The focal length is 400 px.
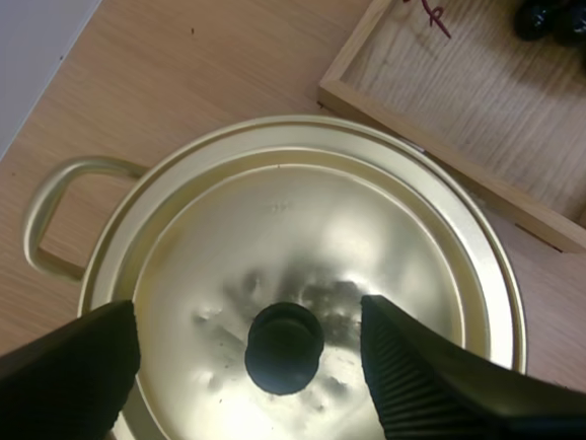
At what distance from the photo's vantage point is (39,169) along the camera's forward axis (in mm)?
238

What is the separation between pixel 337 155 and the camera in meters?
0.154

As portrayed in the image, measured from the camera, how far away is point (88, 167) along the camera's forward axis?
147 millimetres

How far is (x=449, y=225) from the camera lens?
14.9 centimetres

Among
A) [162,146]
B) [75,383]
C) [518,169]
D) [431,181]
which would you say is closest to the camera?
[75,383]

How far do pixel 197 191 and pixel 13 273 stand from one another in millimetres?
156

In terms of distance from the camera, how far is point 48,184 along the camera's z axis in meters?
0.141

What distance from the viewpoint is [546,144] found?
20.9 cm

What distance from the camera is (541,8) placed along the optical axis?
19.3 cm

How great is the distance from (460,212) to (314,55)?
134 mm

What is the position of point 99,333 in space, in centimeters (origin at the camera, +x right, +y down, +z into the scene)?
(-4.8, 2.8, 9.6)

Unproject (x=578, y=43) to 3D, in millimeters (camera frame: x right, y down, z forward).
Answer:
(135, -84, 184)

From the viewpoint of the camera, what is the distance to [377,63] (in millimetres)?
218

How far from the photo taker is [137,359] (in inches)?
4.68

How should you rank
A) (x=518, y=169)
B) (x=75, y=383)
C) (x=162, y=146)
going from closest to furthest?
(x=75, y=383) → (x=518, y=169) → (x=162, y=146)

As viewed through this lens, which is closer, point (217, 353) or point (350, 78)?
point (217, 353)

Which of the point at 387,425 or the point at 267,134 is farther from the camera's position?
the point at 267,134

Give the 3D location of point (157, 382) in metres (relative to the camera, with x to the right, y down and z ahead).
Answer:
(-0.055, 0.066, 0.159)

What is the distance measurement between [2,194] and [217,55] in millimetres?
156

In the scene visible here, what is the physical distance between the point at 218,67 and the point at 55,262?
14.2 cm

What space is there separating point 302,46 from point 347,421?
19.7cm

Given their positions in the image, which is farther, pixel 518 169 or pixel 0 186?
pixel 0 186

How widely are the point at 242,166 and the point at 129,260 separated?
0.195 feet
